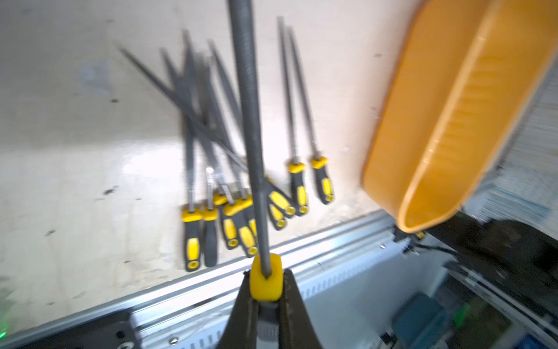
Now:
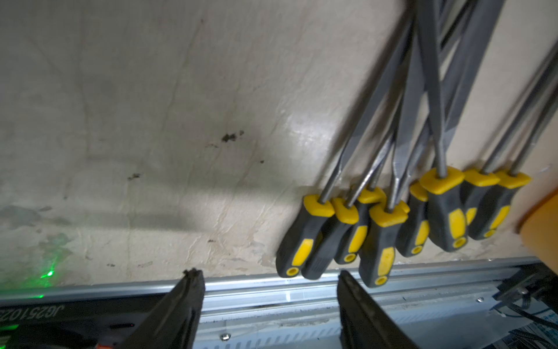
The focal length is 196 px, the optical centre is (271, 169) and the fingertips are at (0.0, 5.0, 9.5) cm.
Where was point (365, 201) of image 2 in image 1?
[218, 203]
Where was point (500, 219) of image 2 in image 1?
[327, 187]
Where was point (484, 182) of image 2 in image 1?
[297, 169]
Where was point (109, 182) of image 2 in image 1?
[32, 241]
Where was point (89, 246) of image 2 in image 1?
[28, 292]
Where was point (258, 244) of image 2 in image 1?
[166, 254]
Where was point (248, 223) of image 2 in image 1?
[150, 241]
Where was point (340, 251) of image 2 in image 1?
[221, 239]
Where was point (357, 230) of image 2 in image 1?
[225, 222]
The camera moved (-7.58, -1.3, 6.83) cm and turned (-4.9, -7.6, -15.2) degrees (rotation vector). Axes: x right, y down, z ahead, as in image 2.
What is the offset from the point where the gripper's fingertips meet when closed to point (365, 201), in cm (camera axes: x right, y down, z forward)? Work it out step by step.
Same point in image 1: (218, 203)
Lens distortion: small
Without the rotation = (218, 203) rotated by (4.9, 7.6, 15.2) degrees = (241, 174)
Disparity in x = 241 − 365 = -124 px
Pixels from centre = 241 − 271 = -30 px
Depth = (focal length × move right − pixels from centre × move ahead) ÷ disparity = (196 × (-7.58) − (-30) × 6.83) ÷ (-124) = (-1485.68 − (-204.9)) ÷ (-124) = -1280.78 ÷ (-124) = 10.3 cm
Right of the camera = (x − centre x) × depth ÷ focal length = (365 − 271) × 10.3 ÷ 196 = 4.9 cm
Down from the camera = (y − centre y) × depth ÷ focal length = (201 − 169) × 10.3 ÷ 196 = 1.7 cm
Offset = (right, down, depth) − fingertips = (4.9, 1.7, 10.3) − (0.0, 5.0, 9.5) = (4.9, -3.3, 0.8) cm
Between the fingers? no
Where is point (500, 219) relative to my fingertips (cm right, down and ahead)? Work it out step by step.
Same point in image 1: (327, 187)
Lens distortion: small
Without the rotation = (327, 187) rotated by (4.9, 7.6, 15.2) degrees = (351, 189)
Disparity in x = 351 − 500 = -149 px
Pixels from centre = 351 − 271 = 80 px
Depth = (focal length × move right − pixels from centre × move ahead) ÷ disparity = (196 × (-7.58) − 80 × 6.83) ÷ (-149) = (-1485.68 − 546.4) ÷ (-149) = -2032.08 ÷ (-149) = 13.6 cm
Right of the camera ≈ 16.0 cm
Down from the camera ≈ 3.3 cm
Offset = (right, down, depth) − fingertips = (16.0, 3.3, 13.6) − (0.0, 5.0, 9.5) = (16.0, -1.7, 4.1) cm
Between the fingers? no
